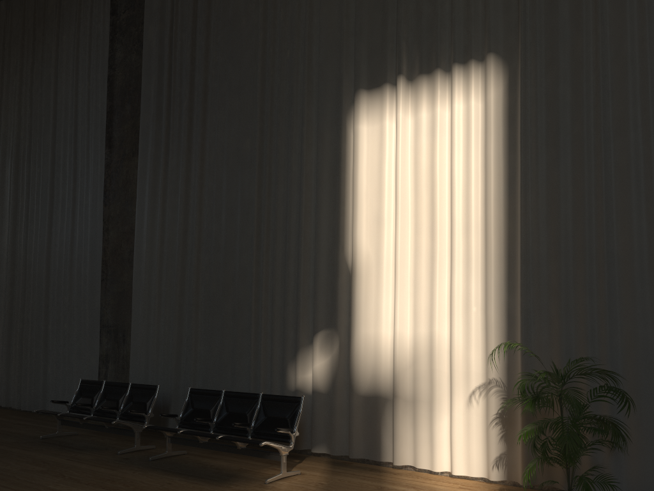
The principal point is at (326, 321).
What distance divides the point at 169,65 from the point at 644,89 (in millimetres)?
6739

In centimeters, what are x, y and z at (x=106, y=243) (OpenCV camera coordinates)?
(-382, -136, 975)

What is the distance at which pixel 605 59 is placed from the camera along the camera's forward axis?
525 cm

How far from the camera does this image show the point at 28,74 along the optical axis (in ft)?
36.9

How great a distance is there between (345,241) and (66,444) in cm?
465

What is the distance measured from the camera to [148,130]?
902 centimetres

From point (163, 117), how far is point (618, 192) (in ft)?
21.9

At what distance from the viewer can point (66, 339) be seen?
395 inches

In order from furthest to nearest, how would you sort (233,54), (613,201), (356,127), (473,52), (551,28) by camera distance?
1. (233,54)
2. (356,127)
3. (473,52)
4. (551,28)
5. (613,201)

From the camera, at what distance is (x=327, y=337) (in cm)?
685

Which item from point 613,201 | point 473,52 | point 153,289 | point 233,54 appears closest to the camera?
point 613,201

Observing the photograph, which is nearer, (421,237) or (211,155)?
(421,237)

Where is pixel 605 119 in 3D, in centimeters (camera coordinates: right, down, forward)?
(257, -187, 519)

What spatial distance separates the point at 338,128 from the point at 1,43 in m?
9.40

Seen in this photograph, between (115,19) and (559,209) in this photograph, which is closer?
(559,209)

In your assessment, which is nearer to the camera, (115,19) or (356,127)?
(356,127)

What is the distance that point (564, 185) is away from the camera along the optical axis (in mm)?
5358

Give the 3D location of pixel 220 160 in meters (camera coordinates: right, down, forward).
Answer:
(-1.53, -2.31, 8.04)

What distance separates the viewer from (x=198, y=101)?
27.6ft

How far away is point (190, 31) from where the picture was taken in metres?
8.46

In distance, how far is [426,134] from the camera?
624cm

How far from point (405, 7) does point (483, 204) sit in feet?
8.32

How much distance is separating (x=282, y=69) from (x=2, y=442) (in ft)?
20.6
